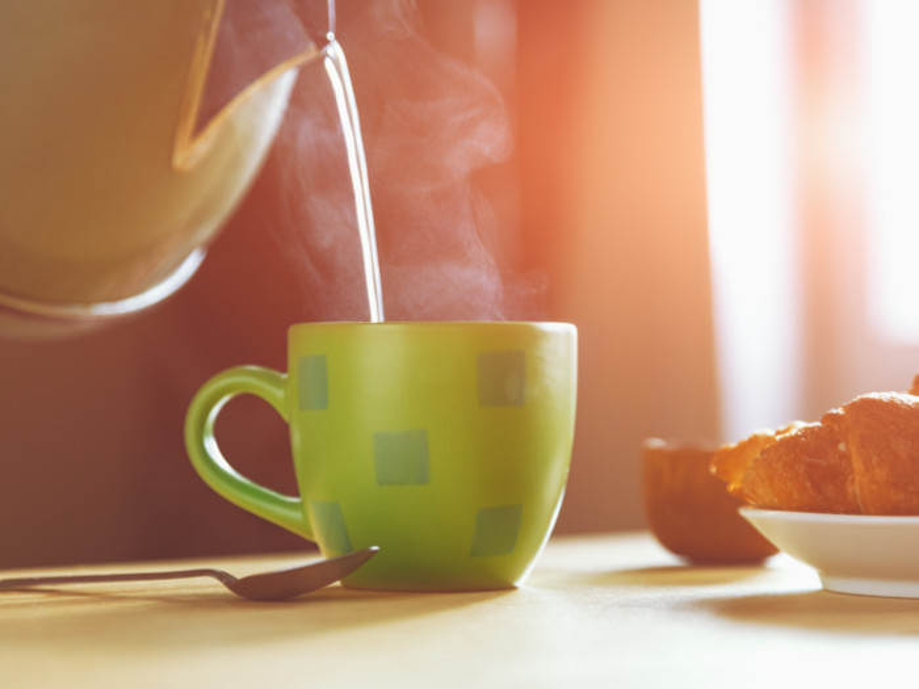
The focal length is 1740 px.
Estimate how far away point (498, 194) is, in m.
0.78
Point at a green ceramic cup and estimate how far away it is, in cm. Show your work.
Pixel: (414, 445)
Edges: (185, 435), (569, 453)
Apparent span = sqrt((569 - 185)**2 + (453 - 435)**2) = 384 px
Real span ~ 11.5 cm
Depth = focal length * real span / apparent span = 1740 * 11.5 / 384 = 52.1 cm
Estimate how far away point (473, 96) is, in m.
0.75
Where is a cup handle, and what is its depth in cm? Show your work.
Pixel: (218, 462)
Edges: (215, 375), (278, 525)
Apparent span = sqrt((278 - 215)**2 + (525 - 375)**2) = 163 px
Real span ~ 5.1 cm
Depth = focal length * real span / apparent span = 1740 * 5.1 / 163 = 54.4 cm
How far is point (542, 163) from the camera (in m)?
0.80
